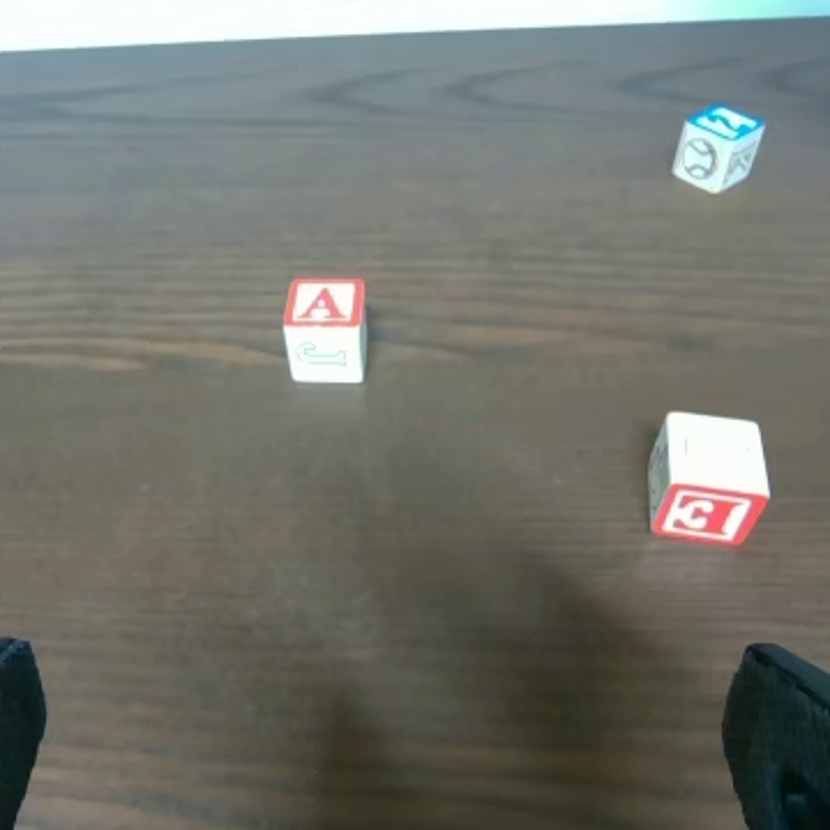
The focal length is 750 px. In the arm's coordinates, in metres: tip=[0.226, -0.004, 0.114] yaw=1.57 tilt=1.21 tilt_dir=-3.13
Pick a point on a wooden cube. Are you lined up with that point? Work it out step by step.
Wooden cube: at (706, 462)
Where the gripper would land, going straight down: below the picture
Error right in the picture ≈ 0.102 m
Error up in the picture ≈ 0.112 m
Picture right, in the arm's axes = (cos(yaw), sin(yaw)) = (cos(1.57), sin(1.57)) = (0.001, 1.000)
Picture up, in the arm's axes = (-sin(yaw), cos(yaw)) = (-1.000, 0.001)
Move = error right · picture right + error up · picture up = 0.102 · (0.001, 1.000) + 0.112 · (-1.000, 0.001) = (-0.112, 0.102) m
Goal = tip + move = (0.226, -0.004) + (-0.112, 0.102) = (0.114, 0.098) m
Distance to move = √((-0.112)² + 0.102²) = 0.151 m
Lined up (within 0.02 m)? 0.151 ≥ 0.02, so no
